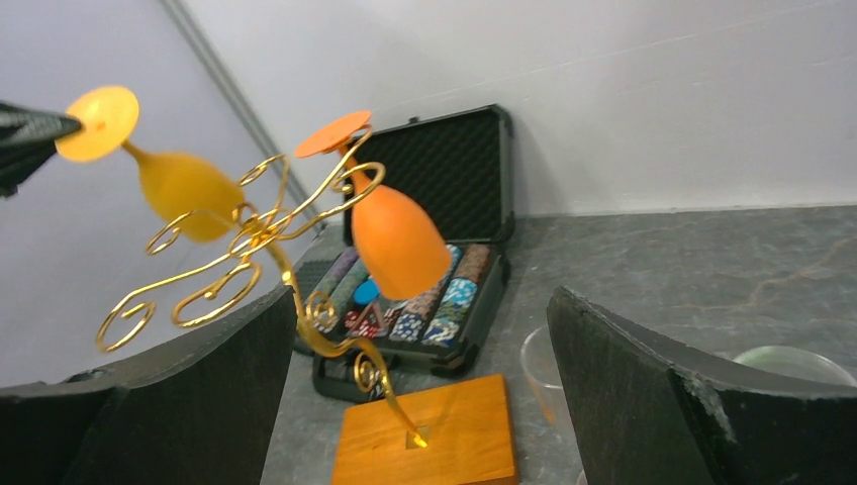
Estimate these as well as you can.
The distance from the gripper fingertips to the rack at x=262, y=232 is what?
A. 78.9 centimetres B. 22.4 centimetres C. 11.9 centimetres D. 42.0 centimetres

B

